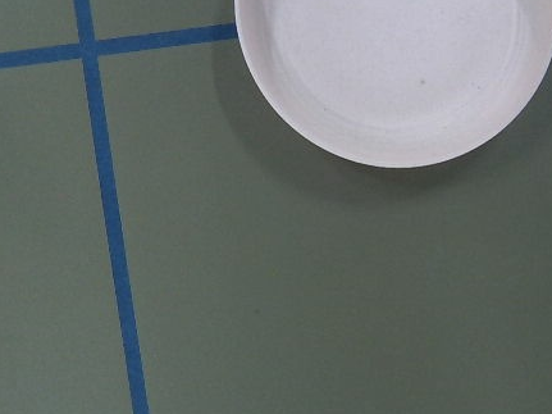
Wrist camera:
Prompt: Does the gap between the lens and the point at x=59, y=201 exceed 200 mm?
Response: yes

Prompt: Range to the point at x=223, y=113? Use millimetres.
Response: 394

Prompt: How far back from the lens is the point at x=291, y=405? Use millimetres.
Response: 393

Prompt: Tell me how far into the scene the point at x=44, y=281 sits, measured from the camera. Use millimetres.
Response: 401

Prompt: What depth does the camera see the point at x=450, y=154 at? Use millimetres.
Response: 361

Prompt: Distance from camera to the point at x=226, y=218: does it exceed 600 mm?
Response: no

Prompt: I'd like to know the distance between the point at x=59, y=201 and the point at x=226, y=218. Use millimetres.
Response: 109

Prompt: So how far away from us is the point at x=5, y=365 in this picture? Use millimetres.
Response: 403

